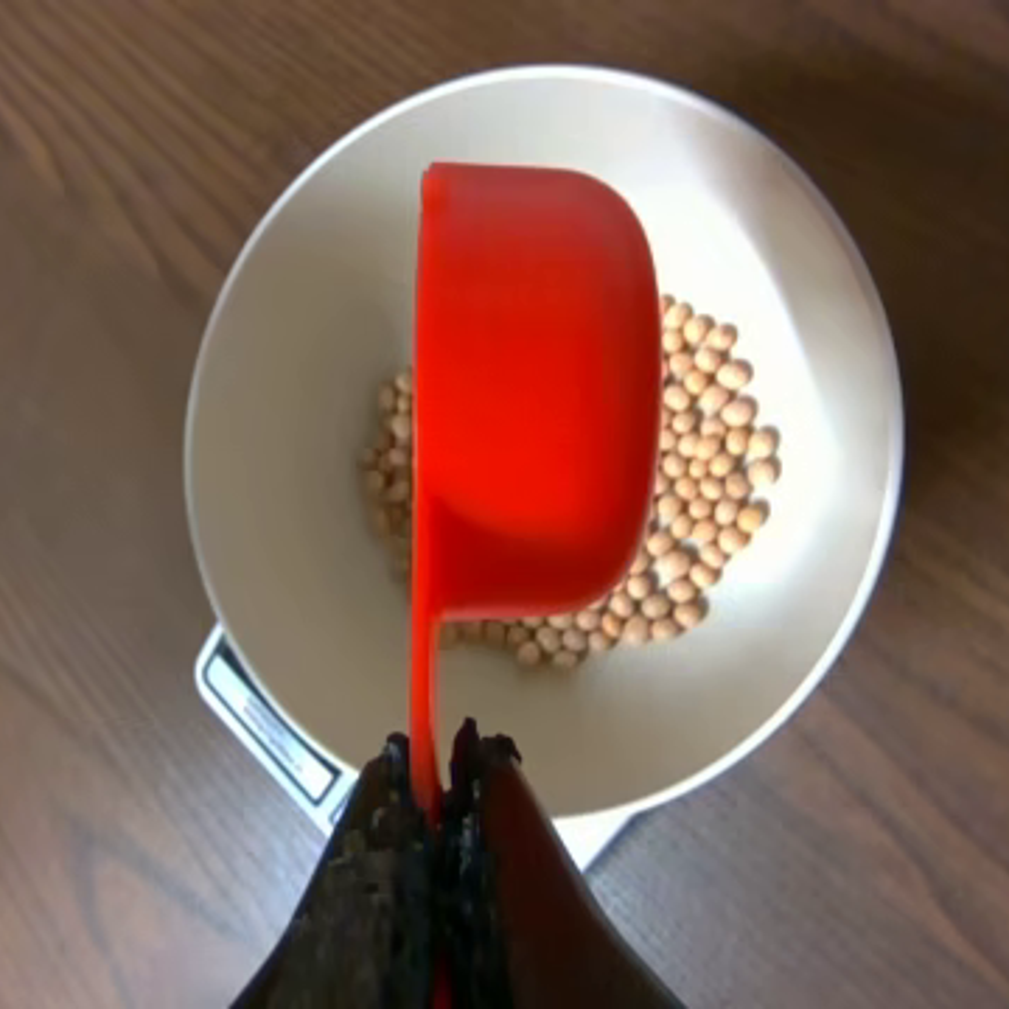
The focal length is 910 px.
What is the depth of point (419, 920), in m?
0.067
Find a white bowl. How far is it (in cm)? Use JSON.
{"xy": [632, 727], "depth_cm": 21.4}
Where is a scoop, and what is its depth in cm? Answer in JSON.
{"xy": [539, 298], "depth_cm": 9.2}
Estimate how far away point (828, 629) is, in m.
0.173
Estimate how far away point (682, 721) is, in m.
0.202
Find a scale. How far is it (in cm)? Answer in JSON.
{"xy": [214, 674], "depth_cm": 33.9}
